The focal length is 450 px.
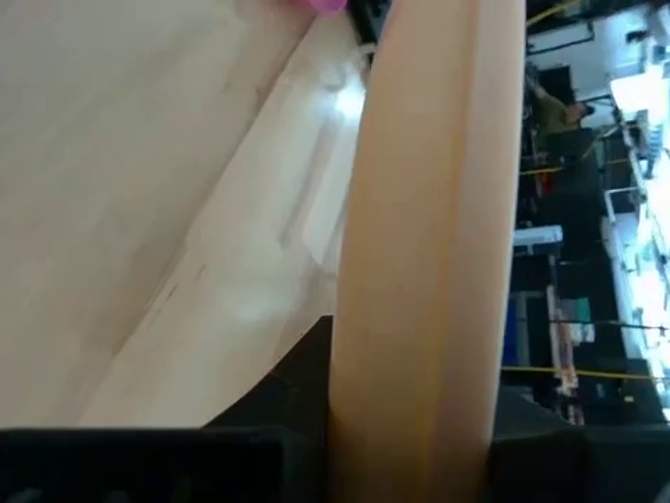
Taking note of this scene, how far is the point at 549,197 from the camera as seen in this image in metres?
4.37

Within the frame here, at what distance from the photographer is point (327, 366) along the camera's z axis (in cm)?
7.7

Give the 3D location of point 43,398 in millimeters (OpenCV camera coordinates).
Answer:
(-112, 57, 168)

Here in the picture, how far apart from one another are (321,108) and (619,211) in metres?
4.60

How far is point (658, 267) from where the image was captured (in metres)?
4.04

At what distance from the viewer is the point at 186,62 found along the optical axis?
260 millimetres

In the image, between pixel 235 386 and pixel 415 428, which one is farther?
pixel 235 386

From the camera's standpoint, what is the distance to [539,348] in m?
3.69

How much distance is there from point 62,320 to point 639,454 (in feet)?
0.64

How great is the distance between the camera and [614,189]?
421.1 centimetres

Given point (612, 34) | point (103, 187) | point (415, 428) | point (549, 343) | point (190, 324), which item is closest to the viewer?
point (415, 428)

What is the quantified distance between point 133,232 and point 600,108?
4985mm

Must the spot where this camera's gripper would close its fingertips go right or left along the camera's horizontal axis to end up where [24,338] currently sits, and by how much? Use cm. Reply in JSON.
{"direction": "left", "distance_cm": 12.4}

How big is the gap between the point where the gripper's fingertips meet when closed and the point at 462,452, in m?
0.05

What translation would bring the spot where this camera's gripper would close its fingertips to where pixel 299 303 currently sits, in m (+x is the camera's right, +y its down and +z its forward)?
(-0.036, 0.022, 0.245)

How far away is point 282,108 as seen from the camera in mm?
356

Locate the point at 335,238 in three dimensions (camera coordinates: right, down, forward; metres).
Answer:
(0.000, -0.012, 0.425)

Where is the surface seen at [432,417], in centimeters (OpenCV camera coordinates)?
(1.1, 1.8, 5.0)

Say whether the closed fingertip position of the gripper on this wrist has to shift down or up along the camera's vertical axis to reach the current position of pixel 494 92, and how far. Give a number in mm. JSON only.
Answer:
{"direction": "up", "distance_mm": 38}

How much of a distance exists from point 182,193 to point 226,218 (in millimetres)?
39

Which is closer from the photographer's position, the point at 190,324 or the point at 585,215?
the point at 190,324

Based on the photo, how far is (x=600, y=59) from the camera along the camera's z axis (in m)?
4.26

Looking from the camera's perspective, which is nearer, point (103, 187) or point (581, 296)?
point (103, 187)

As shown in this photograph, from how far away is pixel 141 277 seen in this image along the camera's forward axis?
217 millimetres

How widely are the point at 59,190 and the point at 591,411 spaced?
3.02 meters

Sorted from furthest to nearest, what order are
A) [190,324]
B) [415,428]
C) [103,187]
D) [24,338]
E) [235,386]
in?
[235,386] → [190,324] → [103,187] → [24,338] → [415,428]

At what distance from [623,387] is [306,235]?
2811 millimetres
